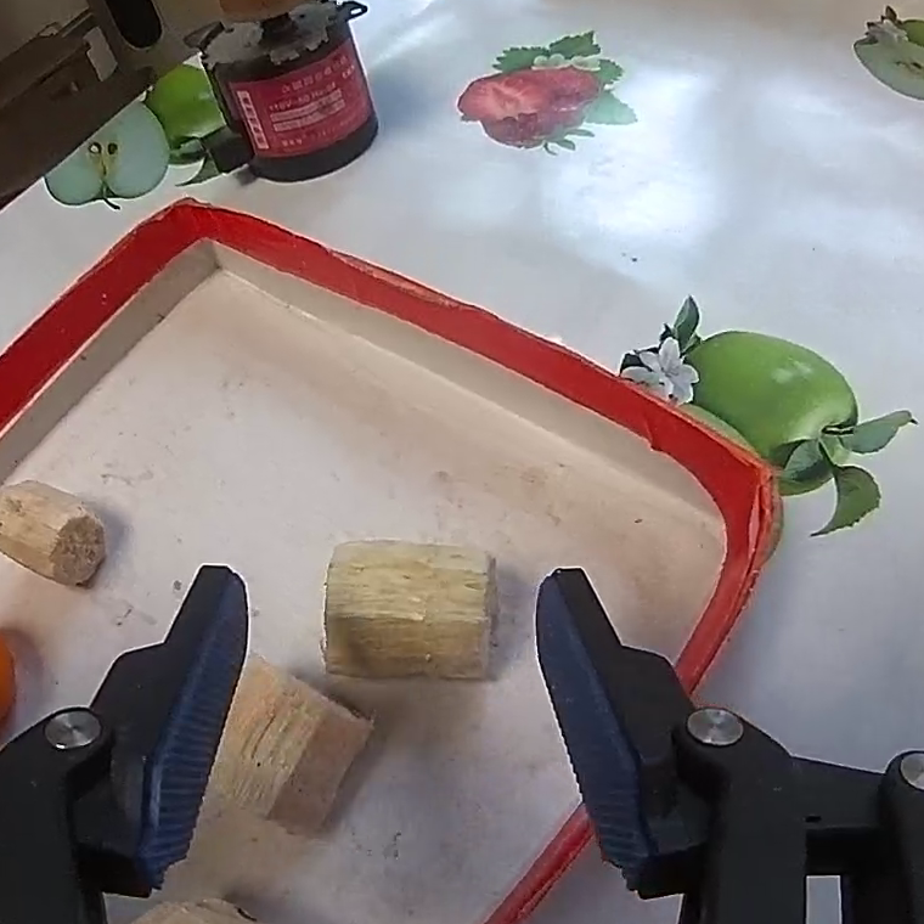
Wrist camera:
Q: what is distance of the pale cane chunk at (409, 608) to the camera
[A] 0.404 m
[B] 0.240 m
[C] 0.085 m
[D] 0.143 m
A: [D] 0.143 m
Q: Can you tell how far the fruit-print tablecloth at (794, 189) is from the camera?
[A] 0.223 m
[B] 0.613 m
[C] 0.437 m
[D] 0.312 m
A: [A] 0.223 m
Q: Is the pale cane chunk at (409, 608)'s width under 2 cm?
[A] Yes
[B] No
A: [B] No
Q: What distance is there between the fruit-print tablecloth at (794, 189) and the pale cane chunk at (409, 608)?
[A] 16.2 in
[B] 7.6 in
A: [B] 7.6 in
